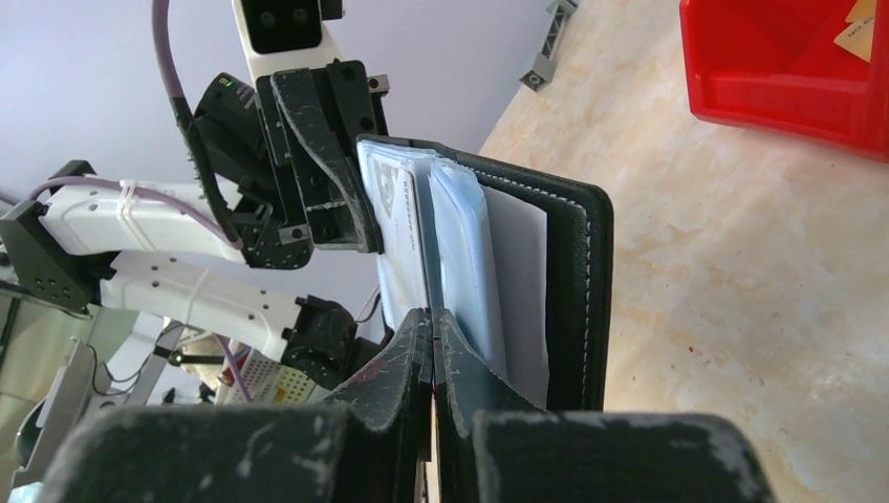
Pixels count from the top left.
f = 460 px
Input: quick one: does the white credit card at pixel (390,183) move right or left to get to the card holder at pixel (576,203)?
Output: right
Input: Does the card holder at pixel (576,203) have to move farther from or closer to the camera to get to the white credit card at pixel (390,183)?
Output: farther
